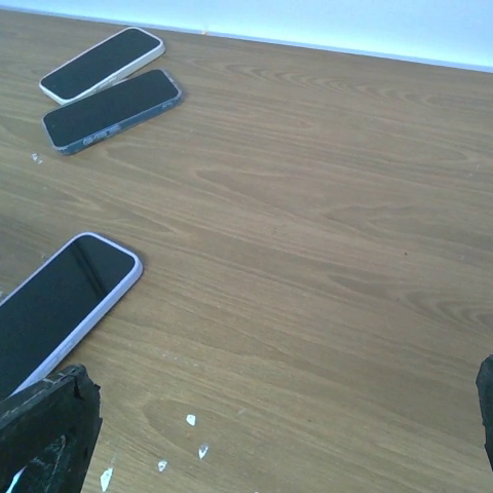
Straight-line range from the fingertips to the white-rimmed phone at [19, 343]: 0.284 meters.
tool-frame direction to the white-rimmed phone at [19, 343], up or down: Down.
